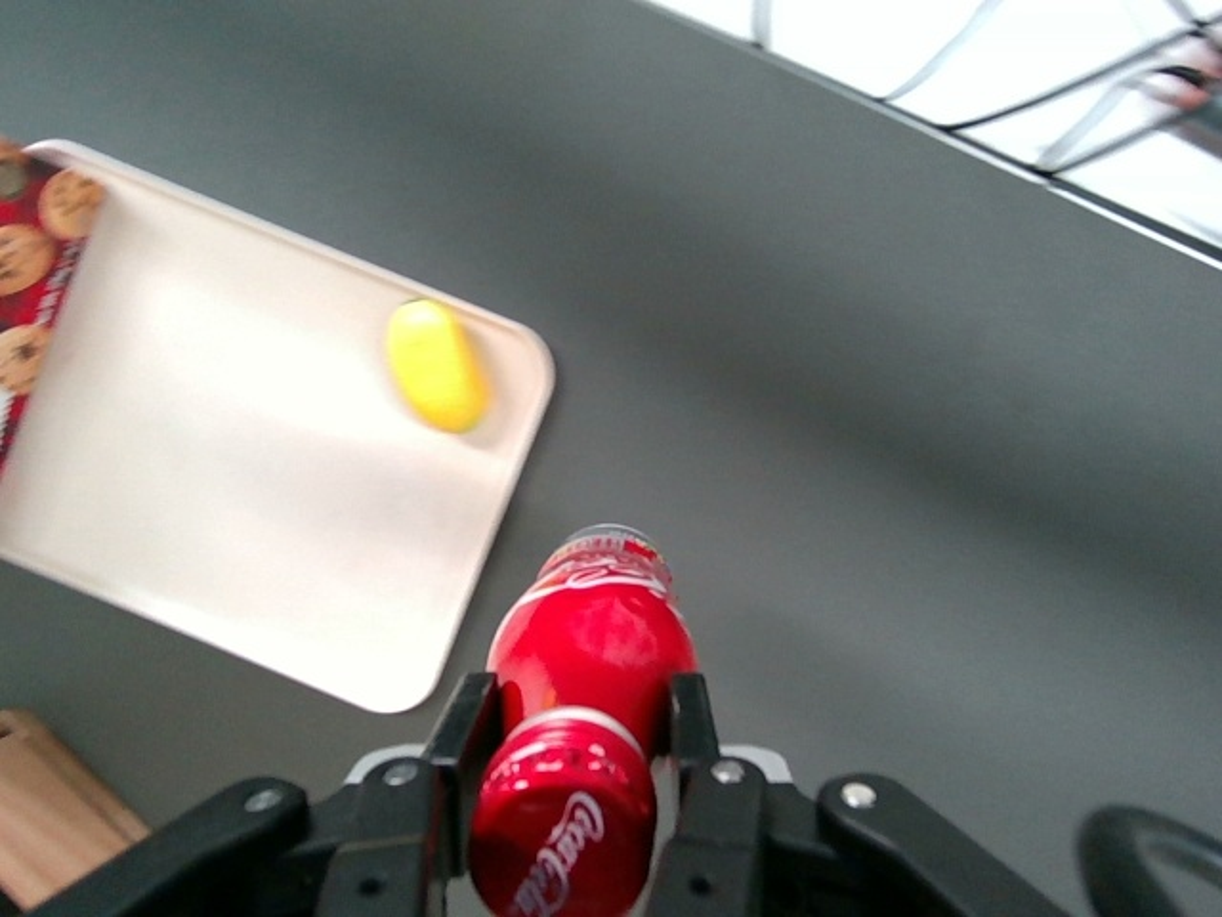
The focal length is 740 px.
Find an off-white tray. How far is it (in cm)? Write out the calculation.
Pixel: (222, 472)
Edges: (48, 356), (492, 536)
Size in pixels = √((492 − 48)² + (536 − 356)²) = 479 px
Actual size ≈ 32.1 cm
Distance from the camera = focal length × actual size ÷ size in pixels = 740 × 32.1 ÷ 479 = 49.6 cm
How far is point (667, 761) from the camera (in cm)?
13.9
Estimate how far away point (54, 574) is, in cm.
49.2
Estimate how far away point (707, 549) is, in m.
0.473
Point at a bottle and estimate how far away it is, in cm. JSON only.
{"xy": [587, 650], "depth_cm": 14.5}
